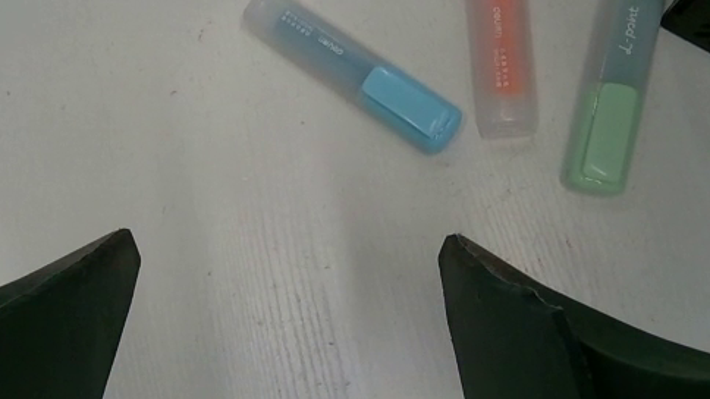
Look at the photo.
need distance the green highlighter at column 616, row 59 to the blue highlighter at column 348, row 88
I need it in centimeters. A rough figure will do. Roughly 12 centimeters
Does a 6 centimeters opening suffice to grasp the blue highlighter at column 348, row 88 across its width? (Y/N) Y
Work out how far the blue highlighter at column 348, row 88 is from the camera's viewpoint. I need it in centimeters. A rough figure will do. Roughly 27 centimeters
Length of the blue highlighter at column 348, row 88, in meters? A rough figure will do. Roughly 0.12 meters
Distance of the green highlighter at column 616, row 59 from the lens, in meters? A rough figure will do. Roughly 0.24 meters
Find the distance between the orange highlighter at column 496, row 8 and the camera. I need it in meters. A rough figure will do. Roughly 0.25 meters
